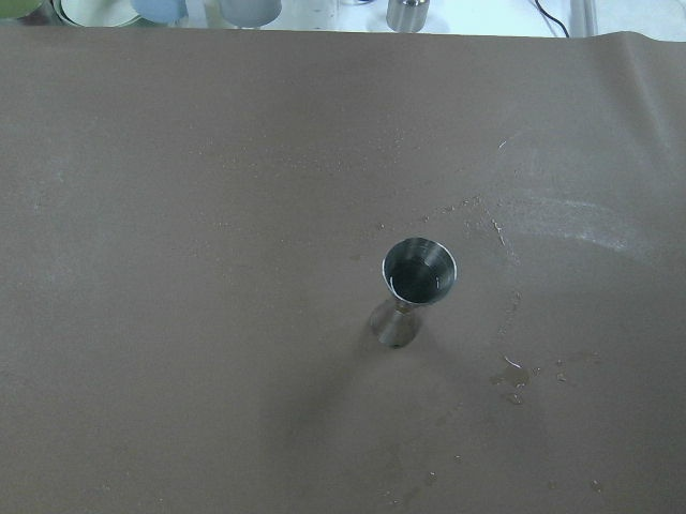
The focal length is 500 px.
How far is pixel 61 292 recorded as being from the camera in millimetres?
418

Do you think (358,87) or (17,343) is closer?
(17,343)

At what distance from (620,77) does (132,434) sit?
610 mm

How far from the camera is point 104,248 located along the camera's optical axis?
0.438 meters

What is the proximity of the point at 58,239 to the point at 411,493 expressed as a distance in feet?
1.192

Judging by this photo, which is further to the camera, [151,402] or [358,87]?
[358,87]

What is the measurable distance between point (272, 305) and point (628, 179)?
1.240 ft

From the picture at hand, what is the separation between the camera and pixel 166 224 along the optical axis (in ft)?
1.482

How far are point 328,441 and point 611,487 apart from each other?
0.715ft

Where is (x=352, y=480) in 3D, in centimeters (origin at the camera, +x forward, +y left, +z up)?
(36.9, -0.6, -16.3)

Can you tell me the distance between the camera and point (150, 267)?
433 mm

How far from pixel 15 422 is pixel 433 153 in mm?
429

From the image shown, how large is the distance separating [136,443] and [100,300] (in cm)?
12.4

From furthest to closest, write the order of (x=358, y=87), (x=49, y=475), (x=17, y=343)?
(x=358, y=87)
(x=17, y=343)
(x=49, y=475)

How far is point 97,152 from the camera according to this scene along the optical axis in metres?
0.481

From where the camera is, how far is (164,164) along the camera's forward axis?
0.480 meters

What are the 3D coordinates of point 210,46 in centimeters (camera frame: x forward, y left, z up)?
(55.0, 14.6, 23.6)

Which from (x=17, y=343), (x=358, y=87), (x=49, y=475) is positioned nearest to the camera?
(x=49, y=475)

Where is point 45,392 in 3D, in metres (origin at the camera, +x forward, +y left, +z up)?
(0.382, 0.229, -0.102)

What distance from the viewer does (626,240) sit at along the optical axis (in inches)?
18.61

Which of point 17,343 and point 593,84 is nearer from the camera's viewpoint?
point 17,343

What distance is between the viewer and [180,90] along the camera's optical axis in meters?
0.520

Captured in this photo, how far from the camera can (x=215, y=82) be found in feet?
1.733
